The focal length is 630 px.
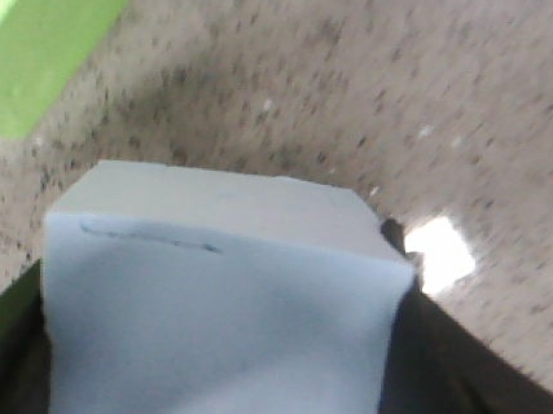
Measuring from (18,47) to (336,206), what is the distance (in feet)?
0.315

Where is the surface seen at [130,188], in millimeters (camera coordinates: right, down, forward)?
(-25, -3, 109)

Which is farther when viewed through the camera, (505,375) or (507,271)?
(507,271)

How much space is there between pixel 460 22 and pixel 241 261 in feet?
0.462

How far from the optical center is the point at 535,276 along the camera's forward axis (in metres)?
0.208

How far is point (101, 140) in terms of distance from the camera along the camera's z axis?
20.9 cm

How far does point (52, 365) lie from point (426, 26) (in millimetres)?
156

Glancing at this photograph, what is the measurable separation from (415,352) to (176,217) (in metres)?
0.040

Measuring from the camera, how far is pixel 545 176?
206 millimetres

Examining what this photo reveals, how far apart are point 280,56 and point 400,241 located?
0.107 meters

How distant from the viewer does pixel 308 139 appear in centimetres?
20.7

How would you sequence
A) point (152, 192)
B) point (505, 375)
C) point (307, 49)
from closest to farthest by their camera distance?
point (505, 375), point (152, 192), point (307, 49)

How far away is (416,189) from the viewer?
0.207 metres

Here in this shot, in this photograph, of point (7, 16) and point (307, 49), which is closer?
point (7, 16)

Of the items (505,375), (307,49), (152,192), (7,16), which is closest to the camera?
(505,375)

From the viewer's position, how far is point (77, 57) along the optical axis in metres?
0.199

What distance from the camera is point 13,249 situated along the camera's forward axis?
0.698 ft

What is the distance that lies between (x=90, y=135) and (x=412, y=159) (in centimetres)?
10.6

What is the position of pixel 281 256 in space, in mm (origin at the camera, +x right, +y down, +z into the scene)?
(1, 7, 96)

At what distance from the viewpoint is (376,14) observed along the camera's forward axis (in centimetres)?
20.3

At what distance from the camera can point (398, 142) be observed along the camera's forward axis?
0.677ft

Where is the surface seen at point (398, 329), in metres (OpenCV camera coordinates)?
(0.018, 0.018, 0.100)

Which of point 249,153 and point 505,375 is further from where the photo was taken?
point 249,153
